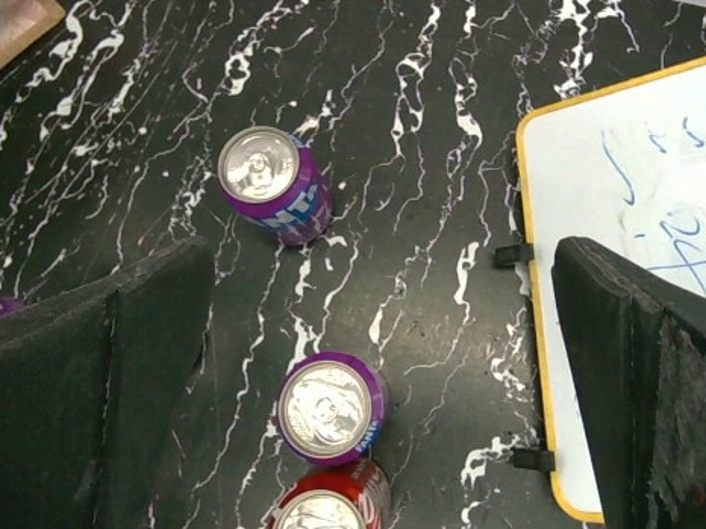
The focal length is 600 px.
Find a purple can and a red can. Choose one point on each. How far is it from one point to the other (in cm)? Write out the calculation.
Purple can: at (271, 181), depth ≈ 39.2 cm
Red can: at (343, 500), depth ≈ 33.1 cm
Gap across the image ≈ 18.7 cm
Depth gap = 39.2 - 33.1 = 6.1 cm
Distance = √(gap across the image² + depth gap²) = √(18.7² + 6.1²) = 19.7 cm
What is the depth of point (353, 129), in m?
0.53
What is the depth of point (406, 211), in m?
0.50
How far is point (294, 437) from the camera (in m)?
0.34
